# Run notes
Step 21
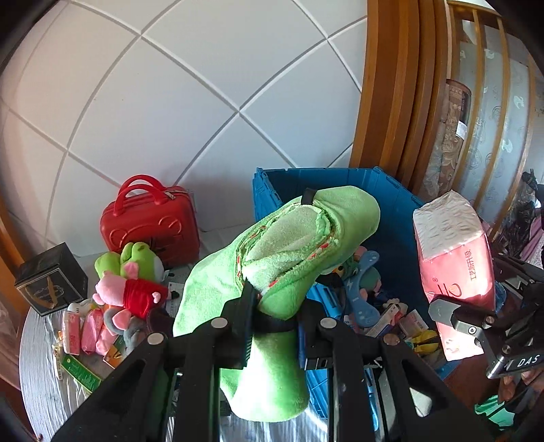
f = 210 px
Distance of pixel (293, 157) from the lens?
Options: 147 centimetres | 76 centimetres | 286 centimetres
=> 76 centimetres
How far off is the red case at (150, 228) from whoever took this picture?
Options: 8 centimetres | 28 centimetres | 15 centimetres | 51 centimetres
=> 51 centimetres
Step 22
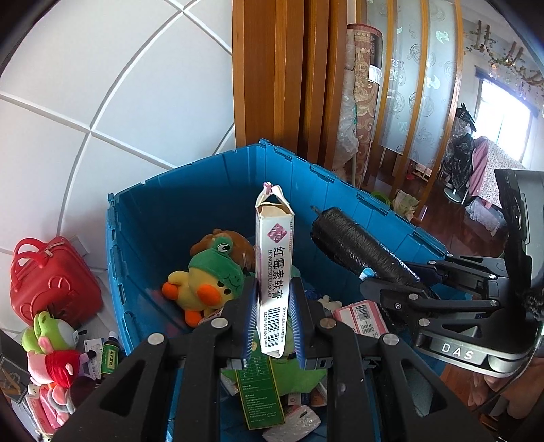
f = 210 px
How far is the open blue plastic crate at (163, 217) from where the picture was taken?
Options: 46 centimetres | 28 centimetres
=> 46 centimetres
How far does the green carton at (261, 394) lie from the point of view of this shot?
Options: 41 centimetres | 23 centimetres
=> 23 centimetres
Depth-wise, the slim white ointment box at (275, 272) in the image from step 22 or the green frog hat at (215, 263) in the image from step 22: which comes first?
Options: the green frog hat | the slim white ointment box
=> the slim white ointment box
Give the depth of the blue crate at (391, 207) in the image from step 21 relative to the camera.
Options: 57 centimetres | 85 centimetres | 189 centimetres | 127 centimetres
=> 57 centimetres
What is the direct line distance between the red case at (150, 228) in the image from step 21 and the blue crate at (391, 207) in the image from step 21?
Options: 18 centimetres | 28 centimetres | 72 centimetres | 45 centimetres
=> 72 centimetres
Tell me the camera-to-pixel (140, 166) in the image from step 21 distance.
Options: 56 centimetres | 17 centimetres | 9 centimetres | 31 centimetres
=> 56 centimetres
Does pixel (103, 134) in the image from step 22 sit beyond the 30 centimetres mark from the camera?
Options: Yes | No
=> Yes
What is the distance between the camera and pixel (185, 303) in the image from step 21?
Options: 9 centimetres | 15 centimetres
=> 15 centimetres
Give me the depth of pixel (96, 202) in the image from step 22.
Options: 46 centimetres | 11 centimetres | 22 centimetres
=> 46 centimetres
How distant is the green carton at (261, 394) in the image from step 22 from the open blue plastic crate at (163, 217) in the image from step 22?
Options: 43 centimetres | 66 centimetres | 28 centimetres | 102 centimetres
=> 43 centimetres
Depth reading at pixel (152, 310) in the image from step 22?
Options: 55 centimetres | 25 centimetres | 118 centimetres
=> 25 centimetres
